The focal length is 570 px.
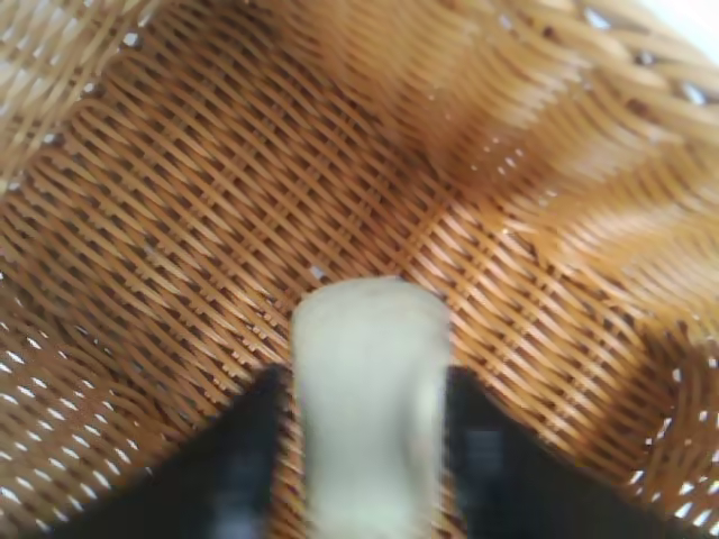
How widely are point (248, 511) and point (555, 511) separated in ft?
0.14

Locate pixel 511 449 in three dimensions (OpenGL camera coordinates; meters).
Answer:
(0.022, -0.029, -0.086)

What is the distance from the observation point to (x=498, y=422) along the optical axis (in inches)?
3.72

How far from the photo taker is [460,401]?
10.2cm

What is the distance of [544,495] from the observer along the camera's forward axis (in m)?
0.07

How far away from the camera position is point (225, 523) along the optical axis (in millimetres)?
69

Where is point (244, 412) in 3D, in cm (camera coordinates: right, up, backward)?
(-2.0, -2.6, -9.5)

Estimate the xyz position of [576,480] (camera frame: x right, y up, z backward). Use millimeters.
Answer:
(29, -30, -79)

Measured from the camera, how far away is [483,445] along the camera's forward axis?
8.9 cm

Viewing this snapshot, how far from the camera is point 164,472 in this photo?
0.08 meters

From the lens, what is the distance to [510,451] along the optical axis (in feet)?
0.28

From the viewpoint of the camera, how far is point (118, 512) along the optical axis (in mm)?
67

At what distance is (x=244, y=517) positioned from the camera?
0.08m
